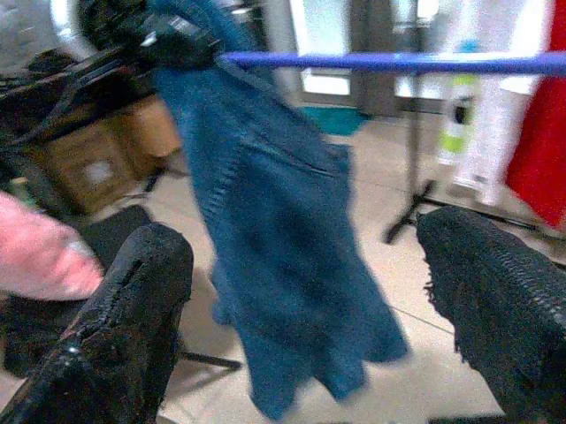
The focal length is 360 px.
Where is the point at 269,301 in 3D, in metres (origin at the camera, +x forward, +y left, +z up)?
(0.369, 0.013, -0.101)

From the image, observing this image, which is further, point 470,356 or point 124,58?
point 124,58

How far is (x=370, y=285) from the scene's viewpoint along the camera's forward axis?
1.447 feet

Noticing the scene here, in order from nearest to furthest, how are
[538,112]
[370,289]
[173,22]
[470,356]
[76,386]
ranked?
[76,386], [470,356], [173,22], [370,289], [538,112]

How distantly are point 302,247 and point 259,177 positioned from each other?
8.9cm

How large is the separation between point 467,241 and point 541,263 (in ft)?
0.050

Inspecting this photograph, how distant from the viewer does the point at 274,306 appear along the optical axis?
372mm

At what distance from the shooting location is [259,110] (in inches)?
10.32

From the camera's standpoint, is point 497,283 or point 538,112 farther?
point 538,112

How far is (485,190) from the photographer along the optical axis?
0.955 meters

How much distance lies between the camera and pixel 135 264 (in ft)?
0.220

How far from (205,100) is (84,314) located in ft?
0.680

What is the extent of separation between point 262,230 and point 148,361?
0.250 metres

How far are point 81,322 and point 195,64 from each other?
207 mm

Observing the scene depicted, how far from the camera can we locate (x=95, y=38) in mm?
255

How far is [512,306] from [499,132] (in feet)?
3.075

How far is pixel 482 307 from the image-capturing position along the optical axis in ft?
0.239

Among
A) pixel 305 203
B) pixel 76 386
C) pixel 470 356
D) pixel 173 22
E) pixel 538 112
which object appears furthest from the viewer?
pixel 538 112

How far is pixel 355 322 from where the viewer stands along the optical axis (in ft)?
1.402

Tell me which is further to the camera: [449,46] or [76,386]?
[449,46]

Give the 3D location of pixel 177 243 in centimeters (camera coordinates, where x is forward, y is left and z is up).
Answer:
(7.9, 2.3, -0.9)

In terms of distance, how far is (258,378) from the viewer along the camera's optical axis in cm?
42.2

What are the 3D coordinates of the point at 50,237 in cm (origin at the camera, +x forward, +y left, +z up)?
(69.9, 45.5, -6.6)
